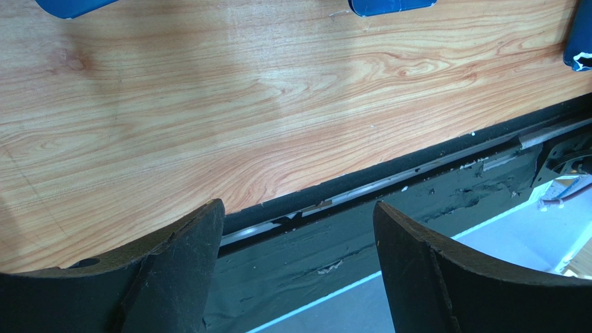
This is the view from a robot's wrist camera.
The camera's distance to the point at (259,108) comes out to 17.6 centimetres.
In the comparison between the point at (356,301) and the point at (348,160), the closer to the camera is the point at (348,160).
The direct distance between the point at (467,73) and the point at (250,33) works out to 17.5 centimetres.
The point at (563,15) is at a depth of 24.0 centimetres.
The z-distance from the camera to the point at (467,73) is 23.2 centimetres.
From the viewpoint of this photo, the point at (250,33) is 15.1 centimetres away.
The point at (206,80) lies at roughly 15.5 centimetres from the camera.
